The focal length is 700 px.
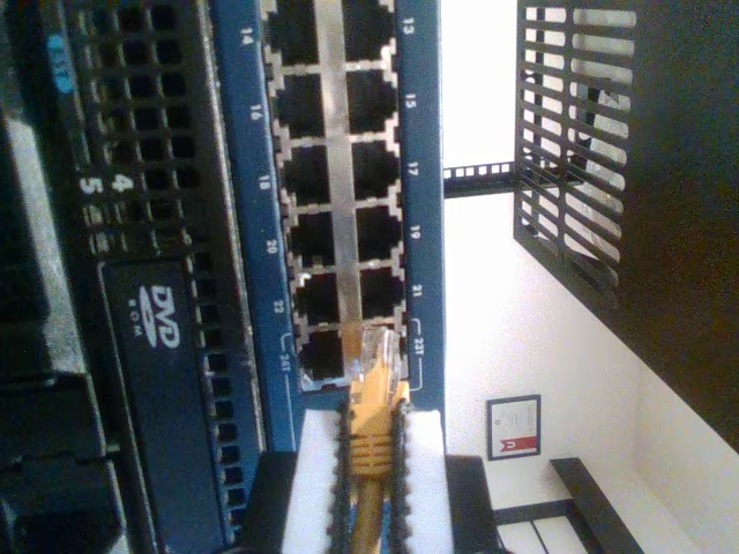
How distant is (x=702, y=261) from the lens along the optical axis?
0.33m

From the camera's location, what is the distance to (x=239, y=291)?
0.14m

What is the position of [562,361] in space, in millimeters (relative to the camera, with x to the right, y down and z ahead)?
(837, 398, 3192)

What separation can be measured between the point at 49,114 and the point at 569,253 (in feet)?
1.33

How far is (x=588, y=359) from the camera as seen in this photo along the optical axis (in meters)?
3.21

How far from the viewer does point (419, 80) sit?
142 mm

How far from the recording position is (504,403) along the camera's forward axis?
11.177ft

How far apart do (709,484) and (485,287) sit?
3.928 ft

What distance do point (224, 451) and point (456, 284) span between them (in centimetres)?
280.8

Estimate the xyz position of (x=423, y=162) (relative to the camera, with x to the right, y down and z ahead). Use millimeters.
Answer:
(10, -24, 149)

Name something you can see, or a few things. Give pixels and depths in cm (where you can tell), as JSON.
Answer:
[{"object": "cable", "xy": [372, 461]}, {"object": "blue network switch", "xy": [420, 230], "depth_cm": 15.4}]

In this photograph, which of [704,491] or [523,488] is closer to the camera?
[704,491]

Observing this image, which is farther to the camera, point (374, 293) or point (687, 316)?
point (687, 316)

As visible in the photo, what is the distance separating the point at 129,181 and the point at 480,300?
290.3 cm

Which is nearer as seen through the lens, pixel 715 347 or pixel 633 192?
pixel 715 347

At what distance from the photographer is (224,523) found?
0.16 meters

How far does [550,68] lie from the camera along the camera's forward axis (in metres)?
0.48

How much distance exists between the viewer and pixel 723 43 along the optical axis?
0.976 ft
